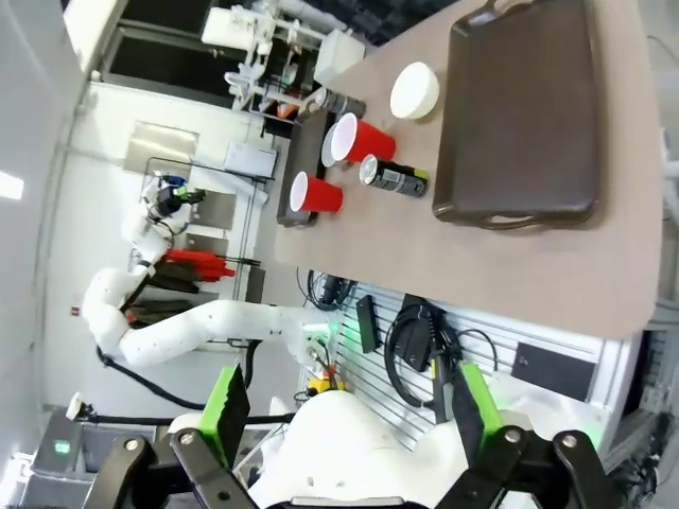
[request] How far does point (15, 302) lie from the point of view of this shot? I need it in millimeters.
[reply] Close to 2773 mm.
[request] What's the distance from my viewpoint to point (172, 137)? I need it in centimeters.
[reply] The depth is 401.0 cm.
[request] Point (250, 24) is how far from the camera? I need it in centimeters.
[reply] Around 258.8 cm.
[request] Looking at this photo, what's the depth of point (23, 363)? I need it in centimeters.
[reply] The depth is 295.6 cm.
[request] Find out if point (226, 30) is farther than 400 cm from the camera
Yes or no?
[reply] No.
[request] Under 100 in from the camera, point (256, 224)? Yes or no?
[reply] No.
